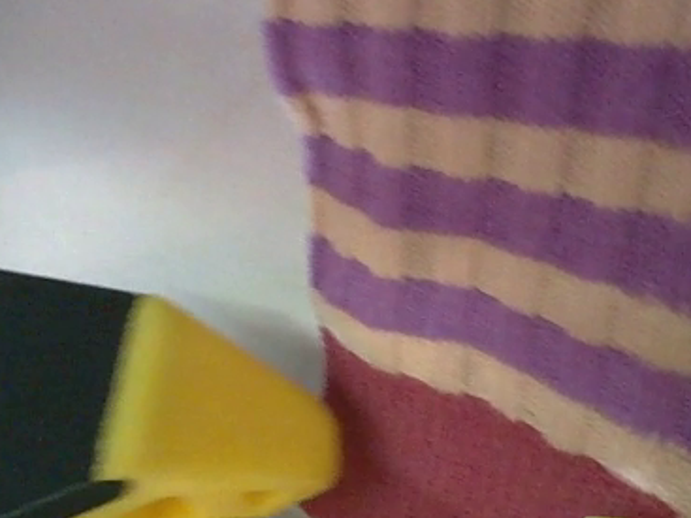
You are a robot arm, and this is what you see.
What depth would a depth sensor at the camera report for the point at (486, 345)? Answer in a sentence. The scene depth at the point at (486, 345) is 115 mm.
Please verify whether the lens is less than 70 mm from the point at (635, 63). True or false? False.
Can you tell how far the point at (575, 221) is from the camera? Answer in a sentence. Looking through the camera, the point at (575, 221) is about 101 mm away.
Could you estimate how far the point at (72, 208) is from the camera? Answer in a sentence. From the look of it, the point at (72, 208) is 229 mm from the camera.
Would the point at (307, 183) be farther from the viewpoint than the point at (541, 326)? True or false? True.
